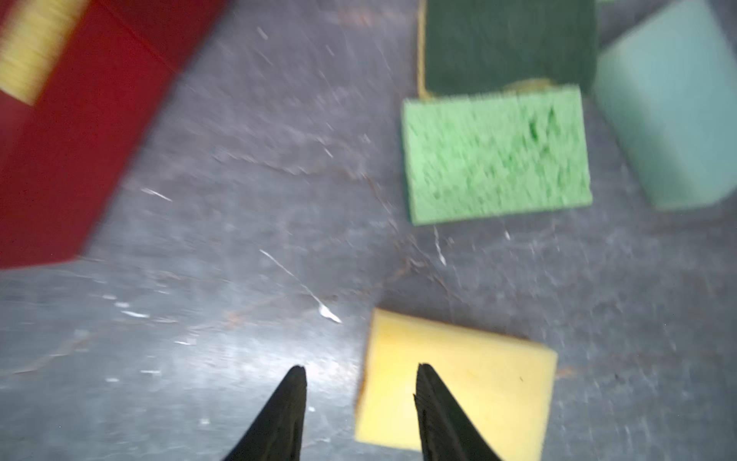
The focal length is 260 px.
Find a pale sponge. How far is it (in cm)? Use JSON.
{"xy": [495, 370], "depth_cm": 15.5}
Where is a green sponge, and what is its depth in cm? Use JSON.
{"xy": [495, 151], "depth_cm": 16.2}
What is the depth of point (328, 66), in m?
0.18
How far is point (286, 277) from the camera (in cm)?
17.4
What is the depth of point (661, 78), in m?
0.16
